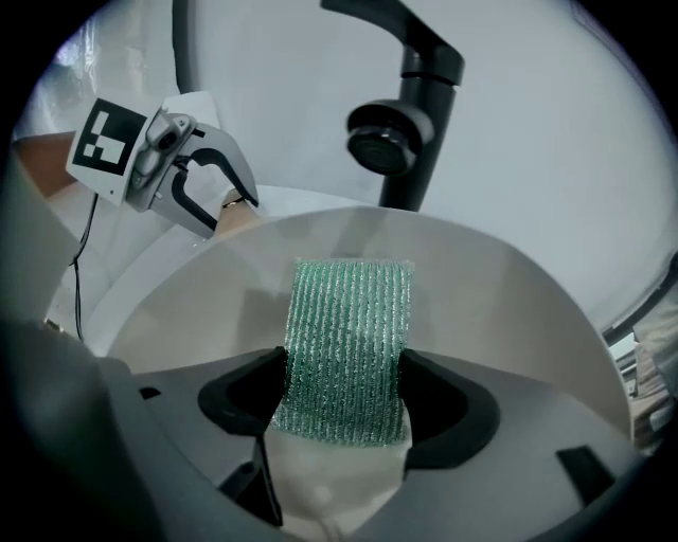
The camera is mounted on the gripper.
Query: Does the gap between the lens and the spot at pixel [213, 341] exceed 5 cm?
Result: yes
Query: Work out how far the spot at pixel [463, 350] is from the camera's viewpoint. Roughly is fine.
Result: 9 cm
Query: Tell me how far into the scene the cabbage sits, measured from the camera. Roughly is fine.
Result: I don't see a cabbage.
Query: Distance, the scrubber near [350, 340] to the spot at pixel [412, 230]? Roughly is fine.
Result: 9 cm
